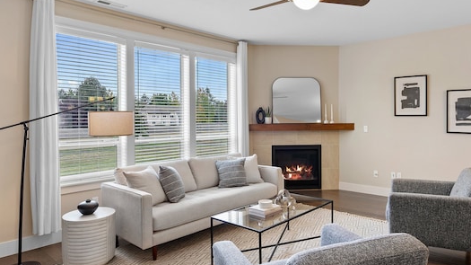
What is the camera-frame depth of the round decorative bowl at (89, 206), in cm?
294.3
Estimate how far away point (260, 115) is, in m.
5.910
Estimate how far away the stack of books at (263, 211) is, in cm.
305.7
